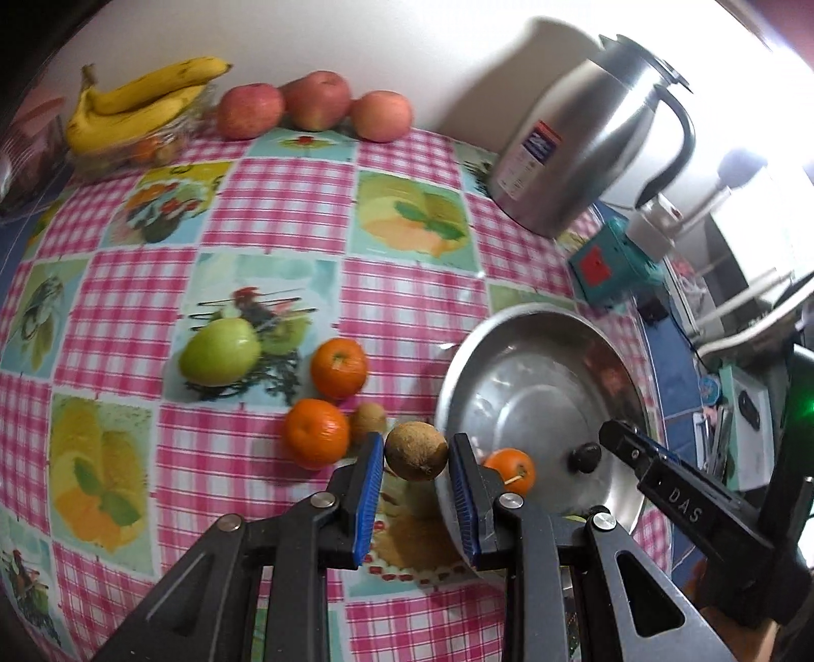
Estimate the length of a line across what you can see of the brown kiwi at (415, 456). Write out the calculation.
True size ≈ 2.4 cm
Endpoints: (413, 481), (418, 421)
Size in the image = √((418 - 413)² + (481 - 421)²) = 60 px
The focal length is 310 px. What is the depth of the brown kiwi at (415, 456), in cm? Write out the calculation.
Distance = focal length × true size / size in the image = 310 × 2.4 / 60 = 12.4 cm
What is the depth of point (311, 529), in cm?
6.5
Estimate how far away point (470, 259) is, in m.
0.276
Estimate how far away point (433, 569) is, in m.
0.176
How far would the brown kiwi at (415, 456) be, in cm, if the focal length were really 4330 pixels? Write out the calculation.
Distance = focal length × true size / size in the image = 4330 × 2.4 / 60 = 173.2 cm
